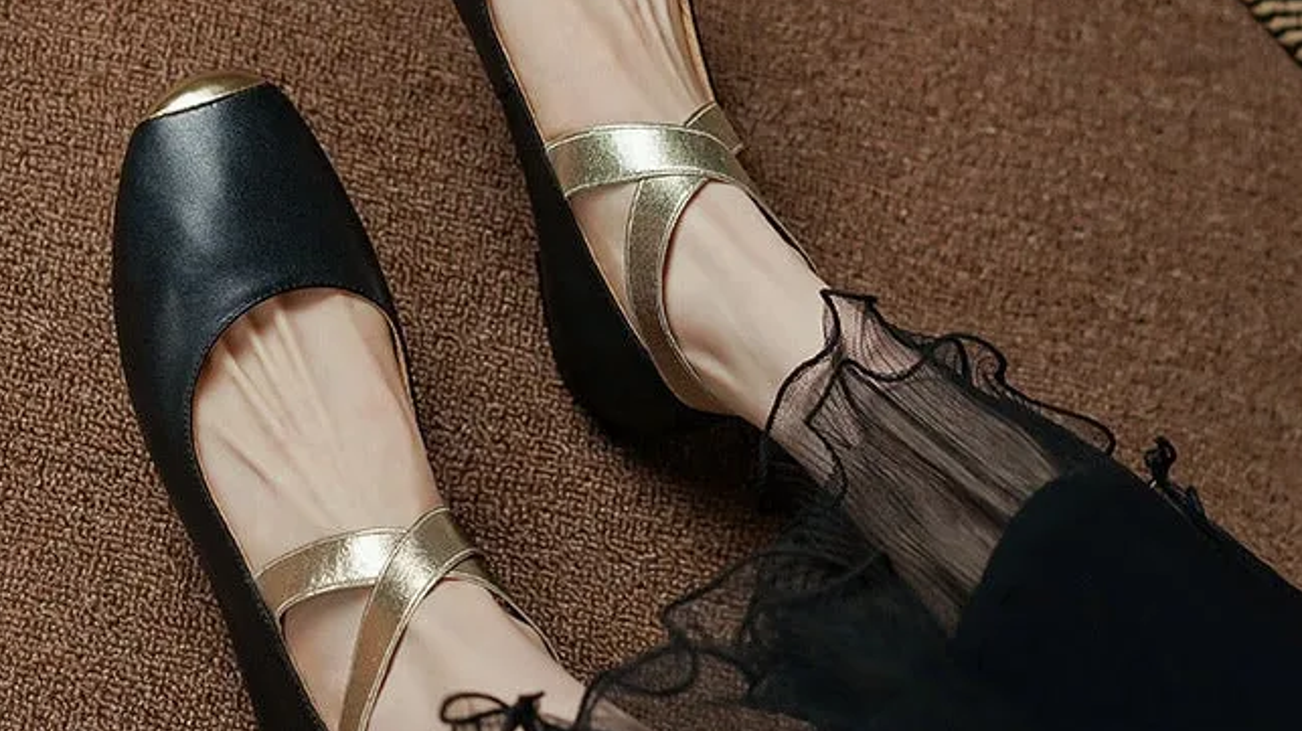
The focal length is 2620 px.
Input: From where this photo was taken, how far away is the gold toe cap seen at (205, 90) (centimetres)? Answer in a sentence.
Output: The camera sees the gold toe cap seen at (205, 90) at a depth of 79.0 centimetres.
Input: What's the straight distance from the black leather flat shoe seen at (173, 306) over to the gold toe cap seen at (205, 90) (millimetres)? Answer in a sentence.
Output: In the real scene, the black leather flat shoe seen at (173, 306) and the gold toe cap seen at (205, 90) are separated by 68 millimetres, point to point.
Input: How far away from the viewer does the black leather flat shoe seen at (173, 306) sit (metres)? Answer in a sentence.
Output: Measured from the camera, the black leather flat shoe seen at (173, 306) is 0.775 metres away.
